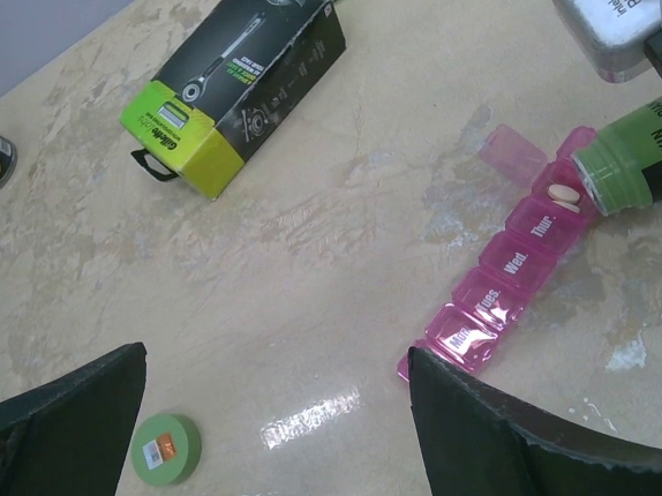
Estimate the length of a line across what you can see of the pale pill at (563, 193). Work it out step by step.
Real size ≈ 2.0 cm
Endpoints: (547, 190), (579, 196)
Size in pixels = √((579 - 547)² + (196 - 190)²) = 33 px
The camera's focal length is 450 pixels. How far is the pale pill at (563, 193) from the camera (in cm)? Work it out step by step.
Depth = focal length · real size / size in pixels = 450 · 2.0 / 33 = 27.3 cm
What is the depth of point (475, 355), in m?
0.27
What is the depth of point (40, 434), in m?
0.09
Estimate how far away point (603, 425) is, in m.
0.25
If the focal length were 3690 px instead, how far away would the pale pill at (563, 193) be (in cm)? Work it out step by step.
Depth = focal length · real size / size in pixels = 3690 · 2.0 / 33 = 223.6 cm
